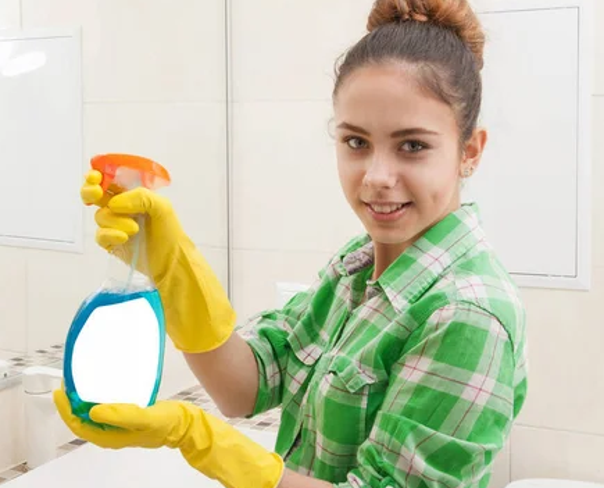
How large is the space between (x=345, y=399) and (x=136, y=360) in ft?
0.79

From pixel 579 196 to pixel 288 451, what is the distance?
856mm

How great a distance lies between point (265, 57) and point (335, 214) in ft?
1.24

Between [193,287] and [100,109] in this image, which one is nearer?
[193,287]

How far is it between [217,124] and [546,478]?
102 centimetres

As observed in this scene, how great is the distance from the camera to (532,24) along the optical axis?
1.71 meters

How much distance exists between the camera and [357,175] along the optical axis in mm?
1058

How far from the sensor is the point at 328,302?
1.23 meters

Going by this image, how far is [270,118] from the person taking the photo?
198cm

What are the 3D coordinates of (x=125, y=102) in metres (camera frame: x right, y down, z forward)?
(-0.34, -0.27, 1.73)

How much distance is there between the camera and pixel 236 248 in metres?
2.06

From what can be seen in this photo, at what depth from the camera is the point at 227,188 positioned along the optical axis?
2.05m

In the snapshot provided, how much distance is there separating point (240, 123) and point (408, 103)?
3.45 ft

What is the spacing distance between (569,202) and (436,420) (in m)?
0.91

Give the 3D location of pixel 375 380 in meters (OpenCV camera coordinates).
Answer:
(0.08, 0.15, 1.02)

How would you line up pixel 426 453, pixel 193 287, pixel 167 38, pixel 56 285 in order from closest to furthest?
pixel 426 453, pixel 193 287, pixel 56 285, pixel 167 38

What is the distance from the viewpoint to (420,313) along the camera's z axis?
1.00m

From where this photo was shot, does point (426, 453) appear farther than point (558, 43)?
No

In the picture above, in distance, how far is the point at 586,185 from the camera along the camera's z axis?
1.70m

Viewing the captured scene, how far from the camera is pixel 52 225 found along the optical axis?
1.54 metres

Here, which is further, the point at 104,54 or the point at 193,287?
the point at 104,54

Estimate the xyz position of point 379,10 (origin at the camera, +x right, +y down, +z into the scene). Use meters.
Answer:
(0.10, -0.29, 1.12)

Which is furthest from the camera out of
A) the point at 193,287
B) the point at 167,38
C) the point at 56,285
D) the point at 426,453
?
the point at 167,38
